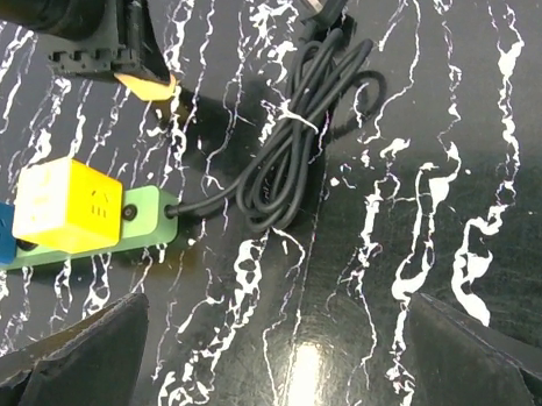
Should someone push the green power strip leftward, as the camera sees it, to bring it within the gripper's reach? no
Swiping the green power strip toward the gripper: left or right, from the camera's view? right
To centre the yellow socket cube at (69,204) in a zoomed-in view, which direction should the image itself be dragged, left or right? right
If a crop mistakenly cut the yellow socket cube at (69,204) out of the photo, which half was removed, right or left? left
